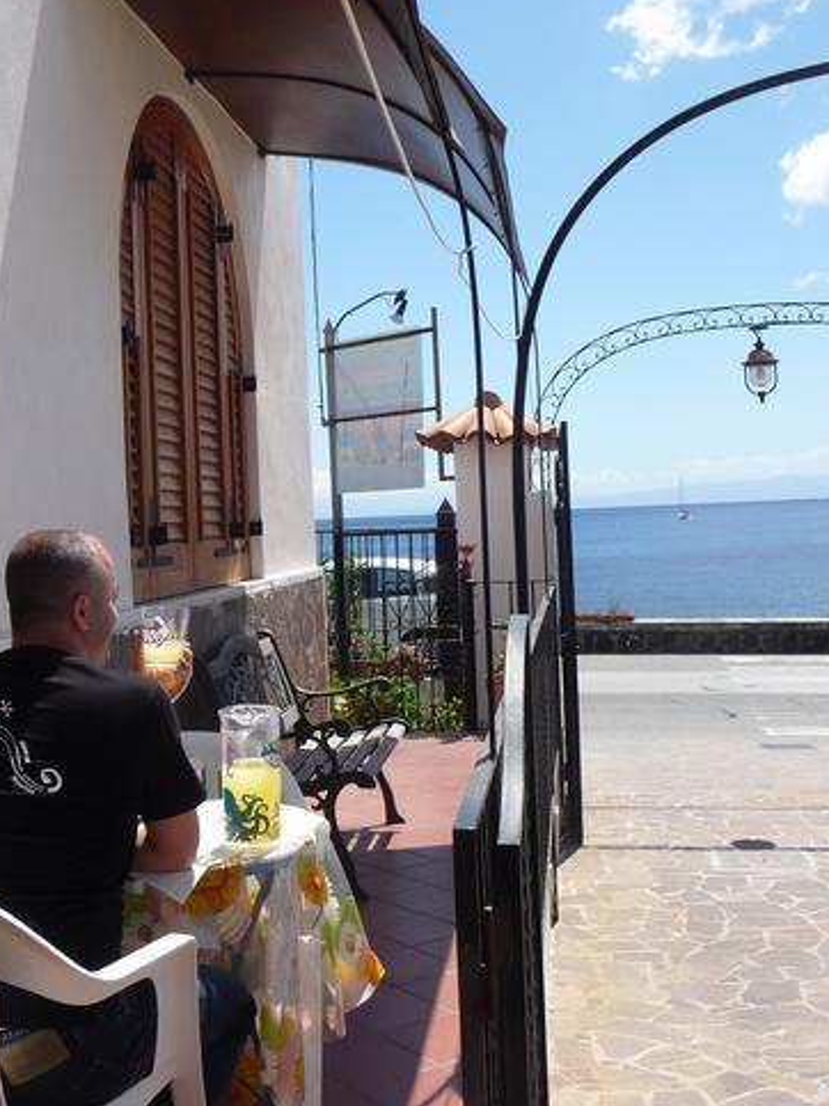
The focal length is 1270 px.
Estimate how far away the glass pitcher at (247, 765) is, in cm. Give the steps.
Endpoints: (250, 704), (253, 844)
Real span ~ 31.6 cm
Apparent span = sqrt((253 - 250)**2 + (844 - 704)**2) = 140 px
Distance = focal length * real span / apparent span = 1270 * 31.6 / 140 = 286.7 cm
